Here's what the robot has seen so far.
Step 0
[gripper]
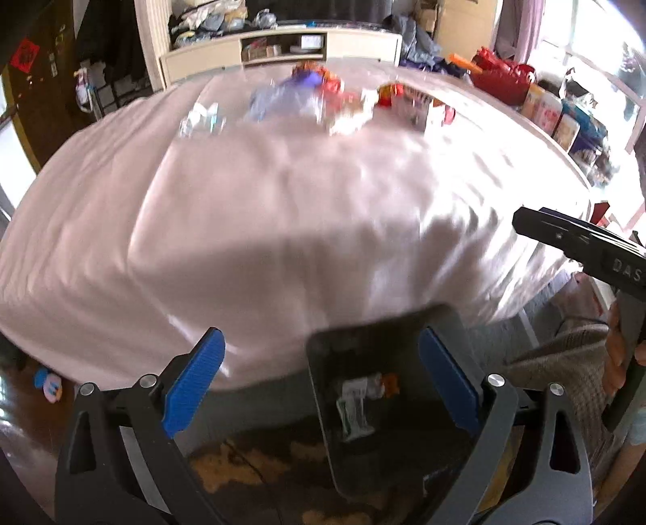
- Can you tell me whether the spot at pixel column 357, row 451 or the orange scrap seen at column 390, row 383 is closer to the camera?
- Going with the spot at pixel column 357, row 451.
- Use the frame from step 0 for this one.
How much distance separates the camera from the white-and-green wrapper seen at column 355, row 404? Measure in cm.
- Looks like 37.2cm.
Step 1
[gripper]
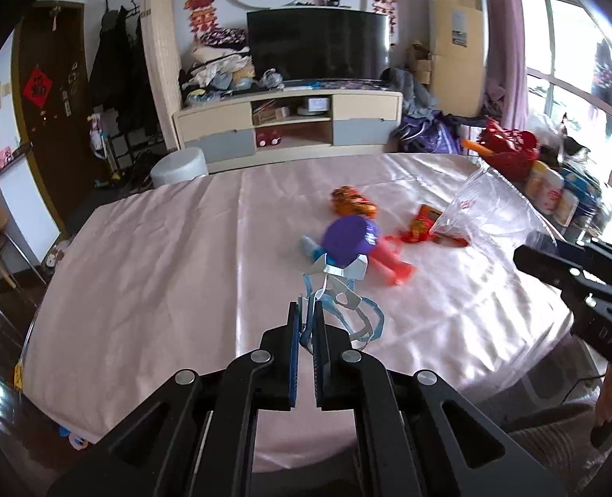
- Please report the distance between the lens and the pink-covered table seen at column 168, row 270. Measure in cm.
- Roughly 29.5cm.
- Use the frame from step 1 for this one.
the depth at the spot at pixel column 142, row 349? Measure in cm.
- The depth is 20.6cm.
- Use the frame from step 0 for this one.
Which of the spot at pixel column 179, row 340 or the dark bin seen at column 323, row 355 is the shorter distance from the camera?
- The spot at pixel column 179, row 340 sits closer.
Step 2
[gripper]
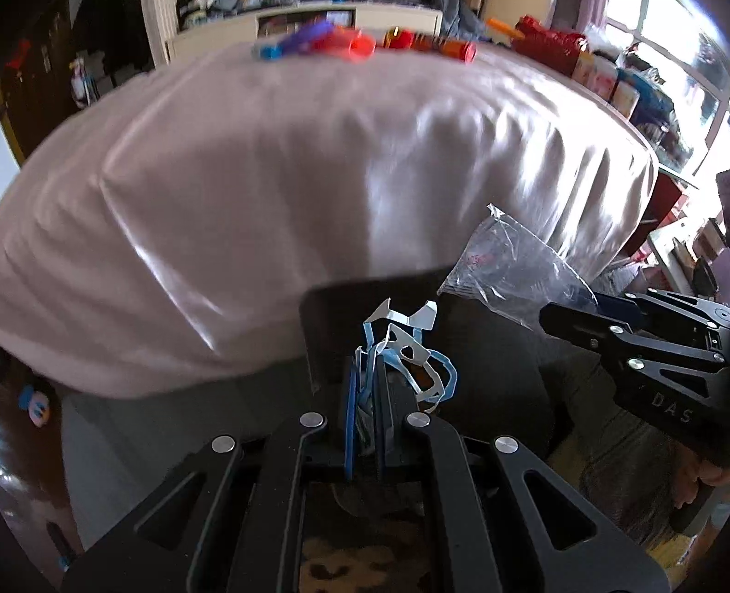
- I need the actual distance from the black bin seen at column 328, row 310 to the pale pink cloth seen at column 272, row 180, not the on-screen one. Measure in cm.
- About 12.0cm, straight-line.
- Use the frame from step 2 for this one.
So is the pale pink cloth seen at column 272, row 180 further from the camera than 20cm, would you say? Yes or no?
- No
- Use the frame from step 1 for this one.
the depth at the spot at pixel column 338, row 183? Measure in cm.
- Approximately 44.4cm.
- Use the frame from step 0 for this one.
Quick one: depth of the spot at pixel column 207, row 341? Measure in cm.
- 9.2cm or so.
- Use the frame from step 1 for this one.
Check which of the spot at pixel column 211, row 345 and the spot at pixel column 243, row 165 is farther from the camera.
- Probably the spot at pixel column 243, row 165.
